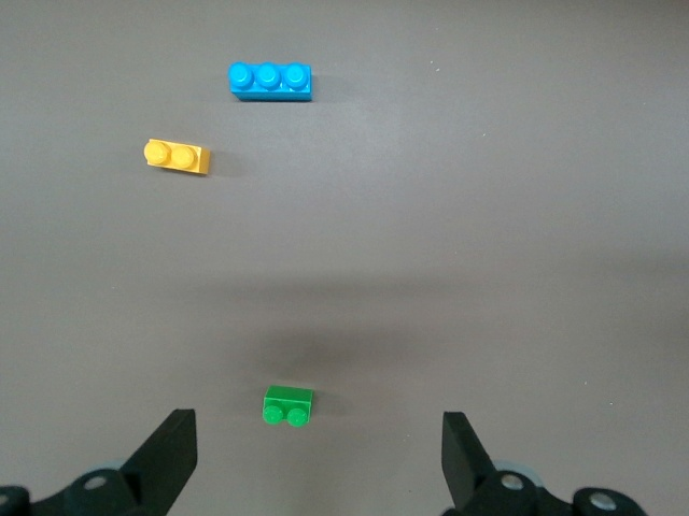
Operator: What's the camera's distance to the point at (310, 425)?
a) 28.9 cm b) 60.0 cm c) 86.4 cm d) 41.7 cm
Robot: b) 60.0 cm
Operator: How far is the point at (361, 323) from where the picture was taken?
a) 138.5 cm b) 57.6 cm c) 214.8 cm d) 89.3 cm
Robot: b) 57.6 cm
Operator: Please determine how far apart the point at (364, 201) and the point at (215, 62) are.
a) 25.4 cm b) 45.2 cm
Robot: a) 25.4 cm
